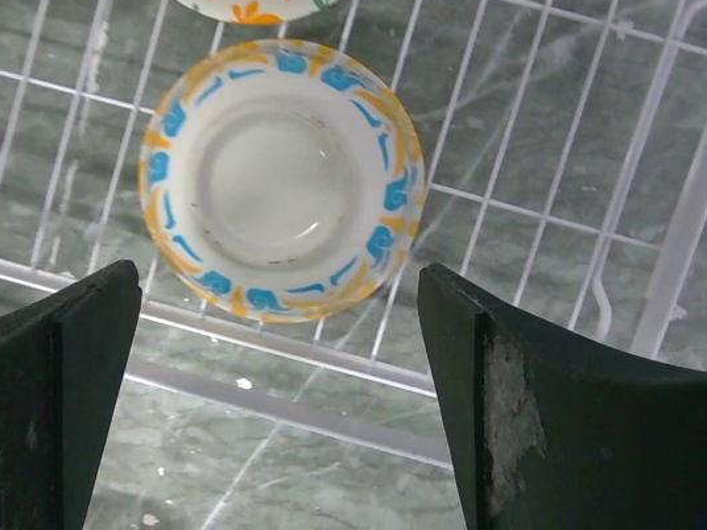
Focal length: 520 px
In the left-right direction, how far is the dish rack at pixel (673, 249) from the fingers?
Right: 196 millimetres
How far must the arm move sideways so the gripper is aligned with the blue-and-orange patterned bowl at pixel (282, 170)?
Left: 2 millimetres
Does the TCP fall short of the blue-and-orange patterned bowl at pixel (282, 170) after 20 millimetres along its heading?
Yes
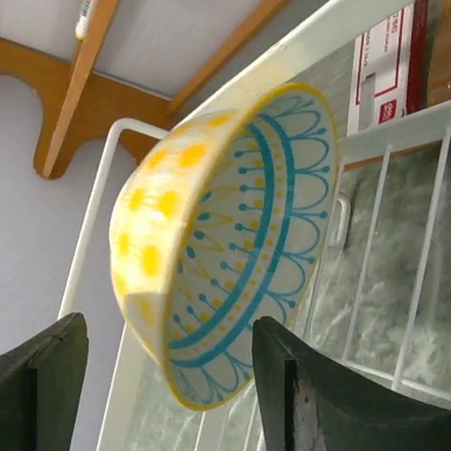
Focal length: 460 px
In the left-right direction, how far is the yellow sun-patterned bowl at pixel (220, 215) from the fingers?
Right: 16 millimetres
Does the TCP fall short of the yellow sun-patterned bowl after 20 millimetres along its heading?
Yes
